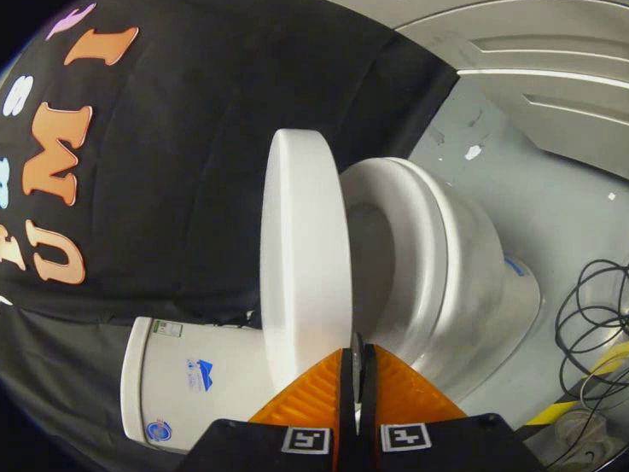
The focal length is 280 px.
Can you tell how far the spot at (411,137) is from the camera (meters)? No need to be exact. The spot at (411,137) sits about 0.99 m away.
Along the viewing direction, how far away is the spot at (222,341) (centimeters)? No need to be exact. Looks like 53 cm.
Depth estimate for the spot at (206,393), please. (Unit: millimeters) About 416 mm from the camera.
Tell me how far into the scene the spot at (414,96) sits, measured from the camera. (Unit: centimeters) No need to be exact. Roughly 88 cm.
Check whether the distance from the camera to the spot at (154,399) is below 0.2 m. No
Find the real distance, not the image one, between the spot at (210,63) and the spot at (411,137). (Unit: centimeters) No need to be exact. I get 81 cm.
